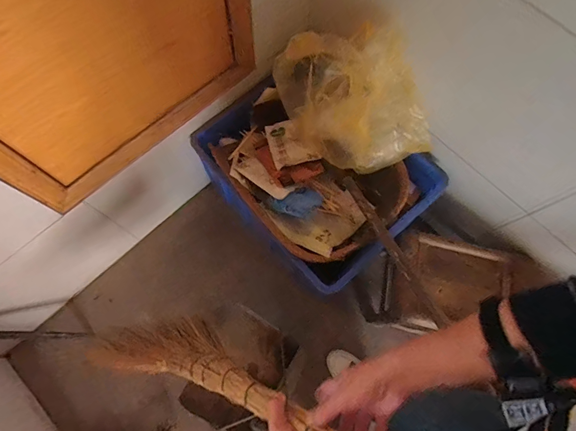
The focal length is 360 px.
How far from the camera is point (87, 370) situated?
1147 mm

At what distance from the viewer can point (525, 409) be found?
349 millimetres

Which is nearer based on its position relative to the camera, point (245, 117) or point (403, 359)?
point (403, 359)

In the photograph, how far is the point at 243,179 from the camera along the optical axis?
0.970m

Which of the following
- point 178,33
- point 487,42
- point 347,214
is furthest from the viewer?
point 347,214

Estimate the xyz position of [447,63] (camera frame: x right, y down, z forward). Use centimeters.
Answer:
(38.8, -37.0, 86.6)

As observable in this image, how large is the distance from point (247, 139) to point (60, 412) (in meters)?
1.026

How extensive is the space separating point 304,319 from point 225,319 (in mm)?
332

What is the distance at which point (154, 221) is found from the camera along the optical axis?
50.02 inches

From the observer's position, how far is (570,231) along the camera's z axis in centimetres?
87.8

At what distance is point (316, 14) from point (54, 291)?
1.159 meters

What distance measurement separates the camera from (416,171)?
42.97 inches

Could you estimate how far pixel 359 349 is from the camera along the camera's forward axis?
1.222m

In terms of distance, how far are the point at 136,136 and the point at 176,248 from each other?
1.785ft

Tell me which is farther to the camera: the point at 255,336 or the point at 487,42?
the point at 255,336

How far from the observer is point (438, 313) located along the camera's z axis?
2.674ft

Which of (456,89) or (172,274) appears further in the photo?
(172,274)

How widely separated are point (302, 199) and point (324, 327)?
0.547 metres

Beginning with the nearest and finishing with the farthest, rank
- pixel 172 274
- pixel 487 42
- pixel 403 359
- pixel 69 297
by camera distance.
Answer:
pixel 403 359 < pixel 487 42 < pixel 69 297 < pixel 172 274

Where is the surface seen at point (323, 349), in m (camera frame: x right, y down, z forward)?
(0.127, 0.476, 1.267)

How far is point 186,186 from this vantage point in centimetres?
125.5

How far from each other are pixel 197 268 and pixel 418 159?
0.892 m

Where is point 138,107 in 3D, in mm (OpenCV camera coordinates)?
(-368, -267, 878)
